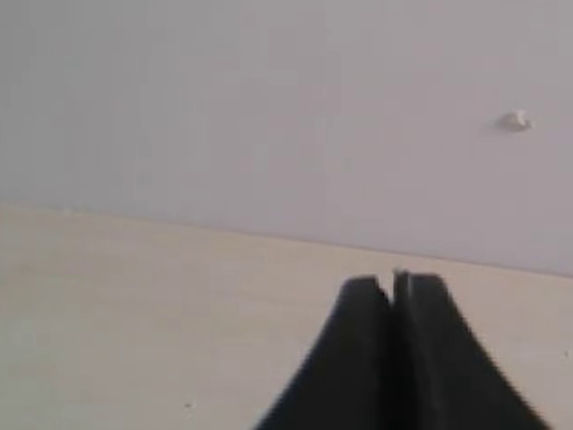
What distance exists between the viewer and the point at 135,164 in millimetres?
705

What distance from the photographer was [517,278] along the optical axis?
71.7 centimetres

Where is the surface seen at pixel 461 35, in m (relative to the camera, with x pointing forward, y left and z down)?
(0.636, -0.128, -0.131)

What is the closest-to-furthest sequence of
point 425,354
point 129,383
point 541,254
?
point 425,354
point 129,383
point 541,254

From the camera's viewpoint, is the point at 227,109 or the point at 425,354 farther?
the point at 227,109

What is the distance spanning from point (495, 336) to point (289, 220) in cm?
18.9

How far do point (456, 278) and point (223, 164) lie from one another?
0.203 meters

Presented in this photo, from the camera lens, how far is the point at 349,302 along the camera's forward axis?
0.110 m

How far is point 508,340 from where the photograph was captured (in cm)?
63.0

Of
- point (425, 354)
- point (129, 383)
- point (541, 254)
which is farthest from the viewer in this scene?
point (541, 254)

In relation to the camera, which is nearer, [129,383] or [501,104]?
[129,383]

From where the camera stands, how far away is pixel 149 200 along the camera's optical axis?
0.720 meters

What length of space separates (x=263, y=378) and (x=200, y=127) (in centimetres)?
21.3

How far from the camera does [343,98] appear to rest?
0.666 metres

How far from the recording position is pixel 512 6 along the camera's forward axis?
0.622 m

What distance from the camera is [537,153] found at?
678 mm

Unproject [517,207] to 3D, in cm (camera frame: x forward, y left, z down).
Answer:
(70.2, -18.4, -0.5)

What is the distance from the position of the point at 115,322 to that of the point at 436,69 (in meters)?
0.284

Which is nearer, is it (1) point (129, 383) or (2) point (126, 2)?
(1) point (129, 383)

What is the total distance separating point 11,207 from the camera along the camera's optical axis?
737 mm

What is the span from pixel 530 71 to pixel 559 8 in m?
0.052

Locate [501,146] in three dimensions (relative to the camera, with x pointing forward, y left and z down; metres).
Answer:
(0.677, -0.166, -0.052)

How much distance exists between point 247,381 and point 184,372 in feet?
0.124
